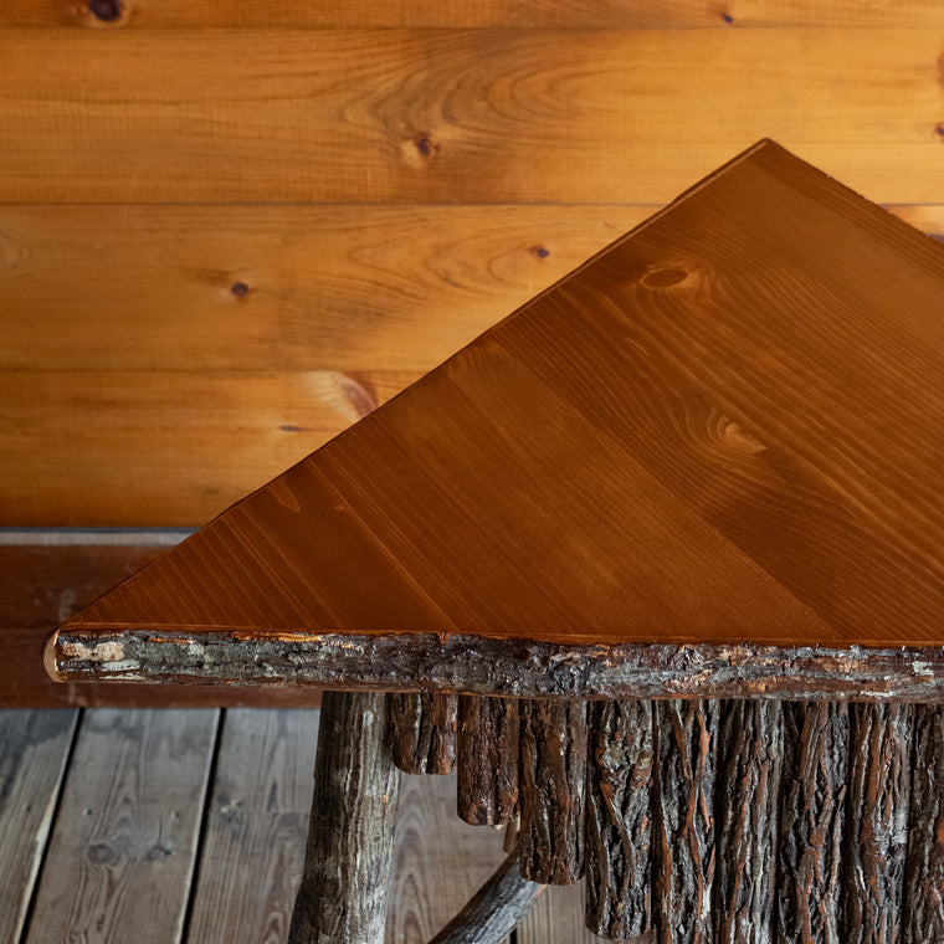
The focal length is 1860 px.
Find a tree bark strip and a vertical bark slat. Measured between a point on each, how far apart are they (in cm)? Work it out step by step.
Tree bark strip: pixel (747, 820), depth ≈ 143.3 cm
Vertical bark slat: pixel (619, 817), depth ≈ 143.0 cm
Difference across the image ≈ 9.9 cm
Depth difference = 143.3 − 143.0 = 0.3 cm
Total distance = √(difference across the image² + depth difference²) = √(9.9² + 0.3²) = 9.9 cm
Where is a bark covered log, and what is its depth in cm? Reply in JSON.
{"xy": [348, 826], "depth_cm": 155.4}
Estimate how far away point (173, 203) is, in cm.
218.1
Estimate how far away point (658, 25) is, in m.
2.076
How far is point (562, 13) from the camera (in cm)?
206.8
